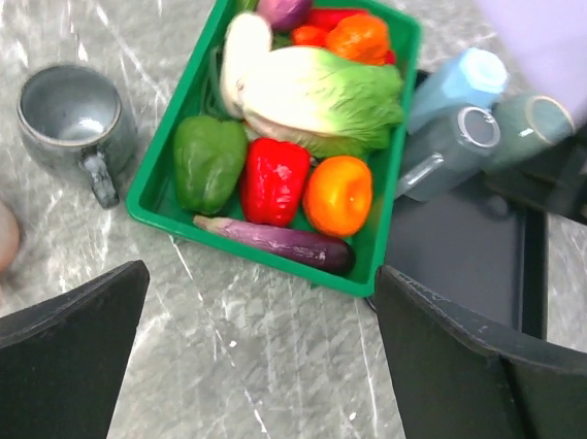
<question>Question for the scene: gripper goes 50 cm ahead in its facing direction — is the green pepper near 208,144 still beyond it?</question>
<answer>Nope</answer>
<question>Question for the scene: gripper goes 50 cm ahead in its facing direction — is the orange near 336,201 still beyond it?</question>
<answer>Nope</answer>
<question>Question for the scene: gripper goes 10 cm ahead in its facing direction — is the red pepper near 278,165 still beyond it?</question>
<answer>Yep</answer>
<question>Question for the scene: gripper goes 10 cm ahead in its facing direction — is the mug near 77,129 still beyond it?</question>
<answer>Yep</answer>
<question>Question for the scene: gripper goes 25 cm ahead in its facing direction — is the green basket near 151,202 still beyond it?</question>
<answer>Nope</answer>
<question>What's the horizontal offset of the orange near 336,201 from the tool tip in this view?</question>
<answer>0.064 m right</answer>
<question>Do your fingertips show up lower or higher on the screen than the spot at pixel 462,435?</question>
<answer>Higher</answer>
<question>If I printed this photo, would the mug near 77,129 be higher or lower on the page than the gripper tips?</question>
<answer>Higher</answer>
